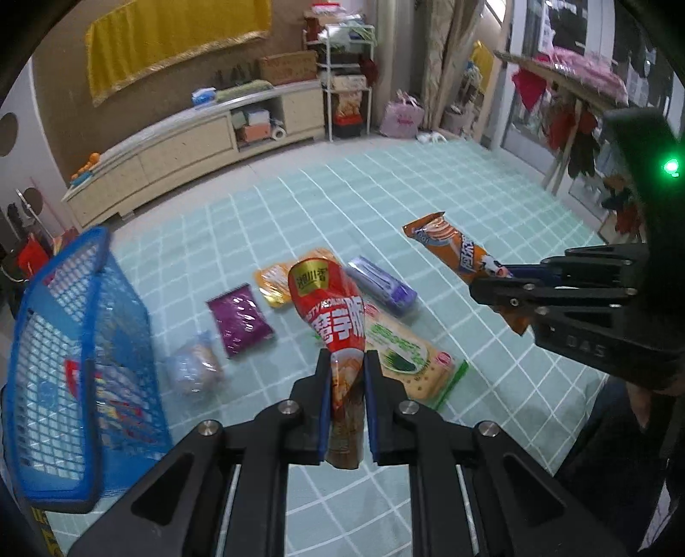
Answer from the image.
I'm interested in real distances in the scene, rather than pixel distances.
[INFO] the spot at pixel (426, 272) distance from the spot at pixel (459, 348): 10.0 cm.
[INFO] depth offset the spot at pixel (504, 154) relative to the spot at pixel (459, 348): 120.0 cm.
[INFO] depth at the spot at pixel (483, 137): 151.2 cm.
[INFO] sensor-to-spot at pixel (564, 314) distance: 8.6 cm.
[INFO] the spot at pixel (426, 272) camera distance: 30.1 cm.
